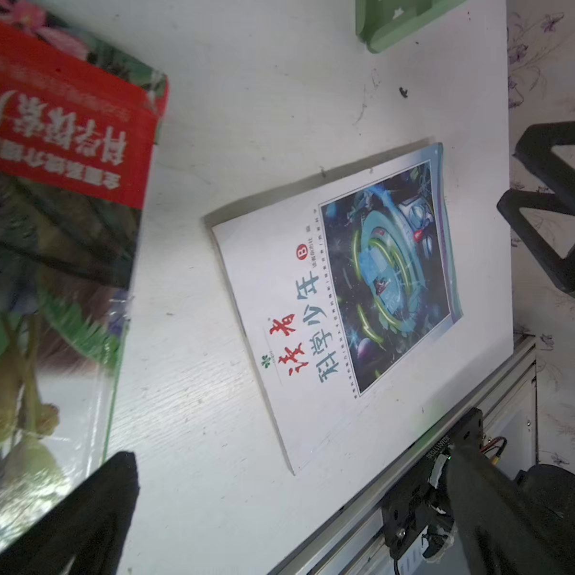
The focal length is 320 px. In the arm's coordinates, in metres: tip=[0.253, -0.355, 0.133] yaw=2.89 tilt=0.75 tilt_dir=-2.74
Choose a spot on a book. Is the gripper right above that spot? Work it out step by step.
Book: pixel (338, 262)
Spot straight below the gripper: (174, 367)
Gap right in the picture ~ 0.132 m
Gap up in the picture ~ 0.061 m
Picture right, in the arm's axes = (cos(yaw), sin(yaw)) = (cos(2.89), sin(2.89)) = (-0.969, 0.249)
Picture up, in the arm's axes = (-sin(yaw), cos(yaw)) = (-0.249, -0.969)
Move = gap right * picture right + gap up * picture up = 0.132 * (-0.969, 0.249) + 0.061 * (-0.249, -0.969) = (-0.143, -0.026) m
Goal = tip + move = (0.253, -0.355) + (-0.143, -0.026) = (0.110, -0.381) m
Distance to move = sqrt((-0.143)**2 + (-0.026)**2) = 0.145 m
Lined up (within 0.02 m)? 0.145 >= 0.02, so no
